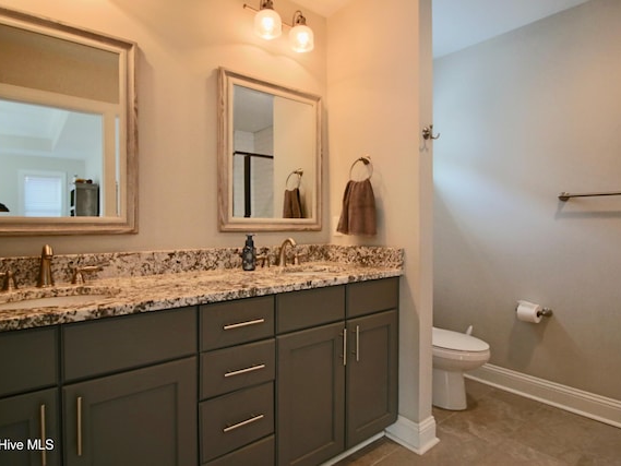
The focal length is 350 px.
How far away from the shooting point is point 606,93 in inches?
82.5

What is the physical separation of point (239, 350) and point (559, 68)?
256cm

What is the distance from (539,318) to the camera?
7.65 ft

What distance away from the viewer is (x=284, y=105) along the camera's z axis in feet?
6.85

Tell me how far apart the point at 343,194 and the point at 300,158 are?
34 cm

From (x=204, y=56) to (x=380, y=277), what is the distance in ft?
4.68

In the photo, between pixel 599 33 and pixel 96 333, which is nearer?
pixel 96 333

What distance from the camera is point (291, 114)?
2127 mm

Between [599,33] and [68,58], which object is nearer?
[68,58]

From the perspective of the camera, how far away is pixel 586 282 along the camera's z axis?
7.14 ft

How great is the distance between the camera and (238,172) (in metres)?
1.89

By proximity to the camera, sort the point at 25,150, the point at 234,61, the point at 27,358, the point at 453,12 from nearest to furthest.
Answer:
1. the point at 27,358
2. the point at 25,150
3. the point at 234,61
4. the point at 453,12

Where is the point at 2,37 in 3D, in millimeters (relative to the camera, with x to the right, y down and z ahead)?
(-1172, -744, 1316)

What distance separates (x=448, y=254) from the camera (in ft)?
9.32

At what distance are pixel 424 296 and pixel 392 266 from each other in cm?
22

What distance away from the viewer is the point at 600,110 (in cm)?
211

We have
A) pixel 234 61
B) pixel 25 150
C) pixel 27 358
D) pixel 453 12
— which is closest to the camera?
pixel 27 358

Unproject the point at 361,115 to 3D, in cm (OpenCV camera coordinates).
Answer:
(30, -70, 209)

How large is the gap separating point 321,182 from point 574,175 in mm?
1571

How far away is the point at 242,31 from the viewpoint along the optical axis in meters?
1.90

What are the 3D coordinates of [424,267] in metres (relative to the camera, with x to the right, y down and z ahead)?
(0.59, 0.18, 1.84)

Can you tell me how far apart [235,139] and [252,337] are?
1.07 metres

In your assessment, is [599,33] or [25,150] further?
[599,33]
